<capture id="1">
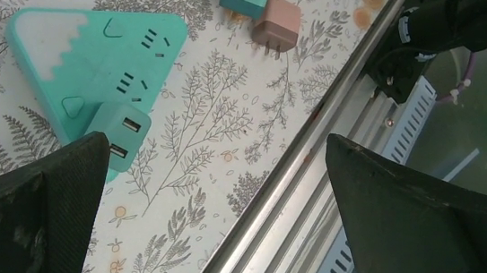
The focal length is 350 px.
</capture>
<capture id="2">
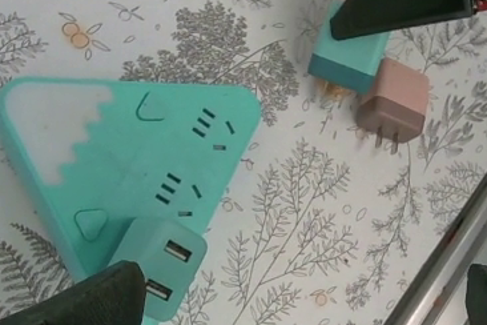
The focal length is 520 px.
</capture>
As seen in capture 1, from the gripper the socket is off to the left.
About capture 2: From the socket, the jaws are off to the right as seen in the photo.
